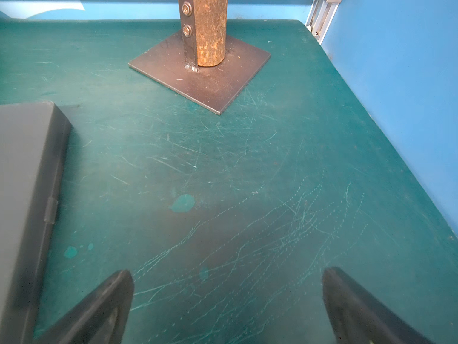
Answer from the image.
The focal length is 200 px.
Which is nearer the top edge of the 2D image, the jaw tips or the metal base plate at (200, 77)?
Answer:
The metal base plate at (200, 77) is closer to the top edge than the jaw tips.
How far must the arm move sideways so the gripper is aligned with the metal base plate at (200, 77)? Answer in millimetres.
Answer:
Maybe 32 millimetres left.
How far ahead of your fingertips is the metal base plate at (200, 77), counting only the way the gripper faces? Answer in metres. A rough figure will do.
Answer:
0.22 metres ahead.
